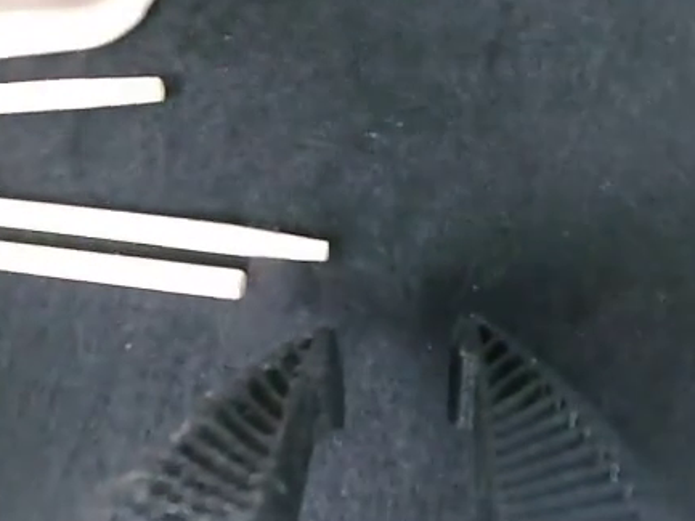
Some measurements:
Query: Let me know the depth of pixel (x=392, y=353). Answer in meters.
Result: 0.143 m
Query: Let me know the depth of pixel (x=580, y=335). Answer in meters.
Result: 0.136 m
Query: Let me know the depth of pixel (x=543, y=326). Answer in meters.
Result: 0.137 m
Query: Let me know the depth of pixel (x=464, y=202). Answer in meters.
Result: 0.138 m
